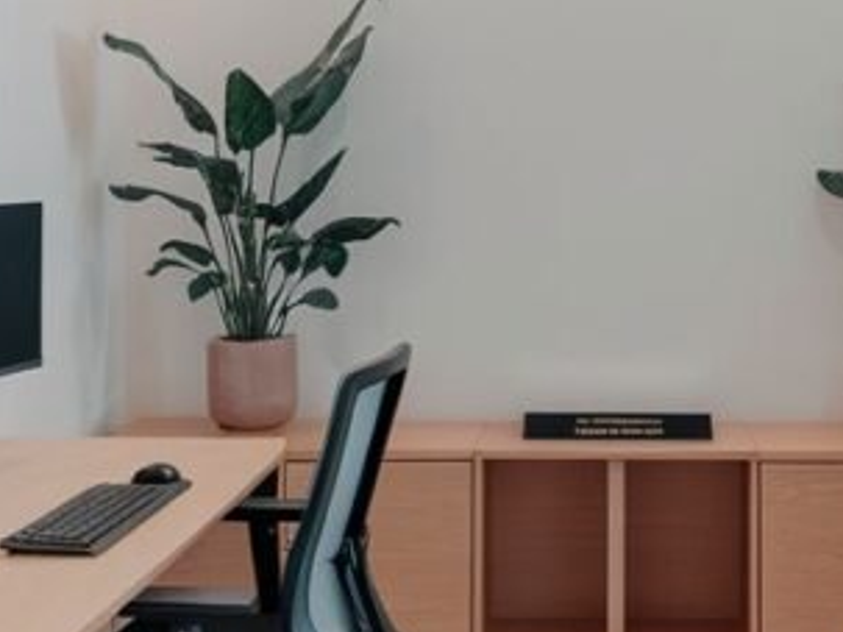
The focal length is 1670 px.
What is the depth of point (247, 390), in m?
4.684
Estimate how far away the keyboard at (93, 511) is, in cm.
294.1
